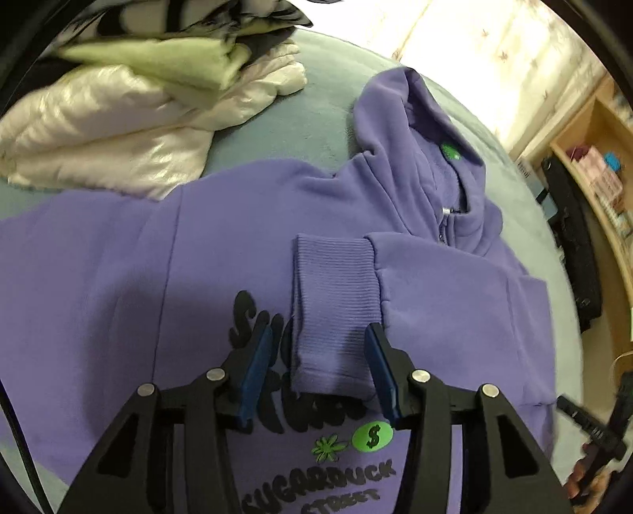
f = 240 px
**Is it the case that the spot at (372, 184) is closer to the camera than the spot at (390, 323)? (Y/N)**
N.

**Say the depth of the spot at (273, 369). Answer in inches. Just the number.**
4.6

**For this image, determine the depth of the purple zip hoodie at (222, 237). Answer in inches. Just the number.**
5.3

